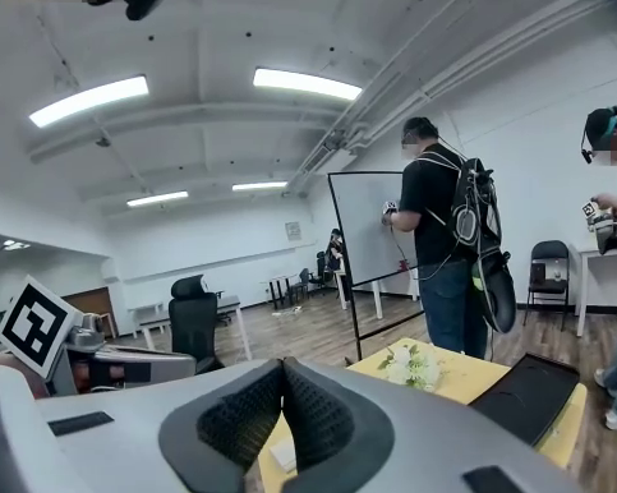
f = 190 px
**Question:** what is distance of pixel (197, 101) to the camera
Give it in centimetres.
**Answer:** around 220.1 centimetres

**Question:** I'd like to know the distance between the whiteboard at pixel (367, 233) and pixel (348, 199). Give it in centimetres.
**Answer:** around 31.7 centimetres

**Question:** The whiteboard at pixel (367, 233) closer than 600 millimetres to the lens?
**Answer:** no

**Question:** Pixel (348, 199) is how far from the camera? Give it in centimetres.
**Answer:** around 160.4 centimetres

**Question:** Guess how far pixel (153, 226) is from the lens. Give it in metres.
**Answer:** around 4.262 metres

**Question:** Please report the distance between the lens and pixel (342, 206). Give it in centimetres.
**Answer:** around 157.6 centimetres

